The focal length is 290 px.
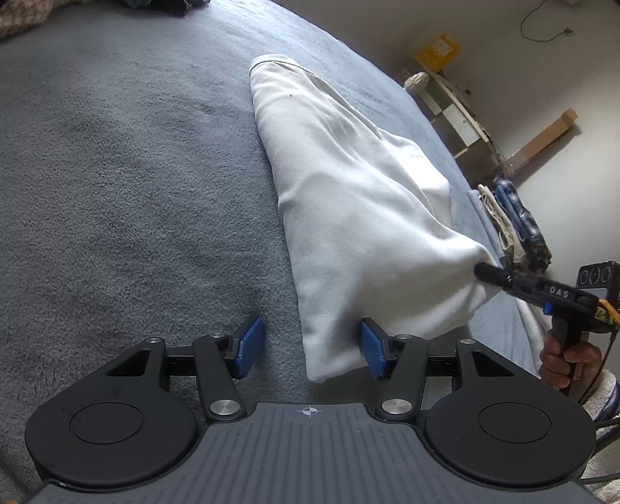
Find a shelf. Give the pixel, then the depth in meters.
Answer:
(453,105), 1.373 meters

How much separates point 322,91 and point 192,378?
25.9 cm

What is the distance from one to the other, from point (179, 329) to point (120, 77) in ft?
0.641

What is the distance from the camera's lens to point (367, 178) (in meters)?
0.189

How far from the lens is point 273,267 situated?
0.176 metres

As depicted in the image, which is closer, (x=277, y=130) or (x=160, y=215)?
(x=160, y=215)

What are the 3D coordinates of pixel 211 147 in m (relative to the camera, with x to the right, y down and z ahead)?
(-0.070, -0.077, 0.186)

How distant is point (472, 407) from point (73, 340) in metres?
0.141

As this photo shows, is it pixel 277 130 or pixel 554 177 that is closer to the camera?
pixel 277 130

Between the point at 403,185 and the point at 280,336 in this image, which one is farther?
the point at 403,185

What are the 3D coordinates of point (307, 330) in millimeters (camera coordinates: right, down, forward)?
(-2, 37, 141)

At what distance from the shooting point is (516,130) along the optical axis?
56.93 inches

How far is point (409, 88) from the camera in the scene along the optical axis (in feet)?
3.651

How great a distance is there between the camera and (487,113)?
5.174 feet

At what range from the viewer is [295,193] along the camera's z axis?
16.1cm

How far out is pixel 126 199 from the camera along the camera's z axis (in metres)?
0.129

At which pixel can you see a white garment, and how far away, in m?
[349,202], 0.162 m

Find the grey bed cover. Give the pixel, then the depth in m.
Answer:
(116, 175), 0.130 m

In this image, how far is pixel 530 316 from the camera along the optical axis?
0.569 meters

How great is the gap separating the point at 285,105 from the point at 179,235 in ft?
0.417
